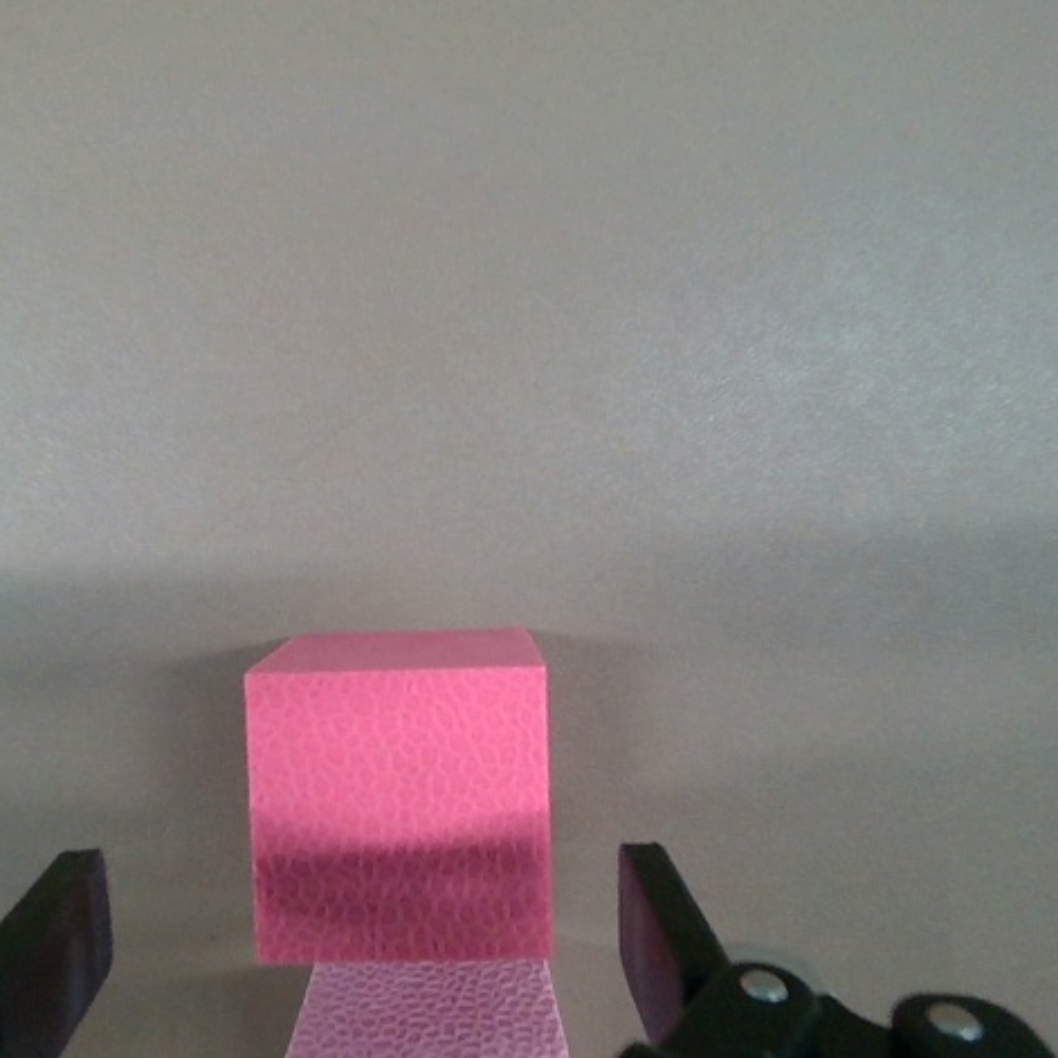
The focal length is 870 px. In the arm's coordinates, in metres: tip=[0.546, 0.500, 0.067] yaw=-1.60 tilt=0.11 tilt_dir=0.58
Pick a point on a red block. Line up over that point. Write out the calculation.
Red block: at (398, 787)
Going straight down, the gripper lands at: (368, 848)
Gap right in the picture ≈ 0.006 m
Gap up in the picture ≈ 0.012 m
Picture right, in the arm's axes = (cos(yaw), sin(yaw)) = (cos(-1.60), sin(-1.60)) = (-0.029, -1.000)
Picture up, in the arm's axes = (-sin(yaw), cos(yaw)) = (1.000, -0.029)
Move = gap right × picture right + gap up × picture up = 0.006 × (-0.029, -1.000) + 0.012 × (1.000, -0.029) = (0.012, -0.006) m
Target = tip + move = (0.546, 0.500) + (0.012, -0.006) = (0.558, 0.494) m
Length of the move = √(0.012² + (-0.006)²) = 0.013 m
Already lined up (within 0.02 m)? 0.013 < 0.02, so yes
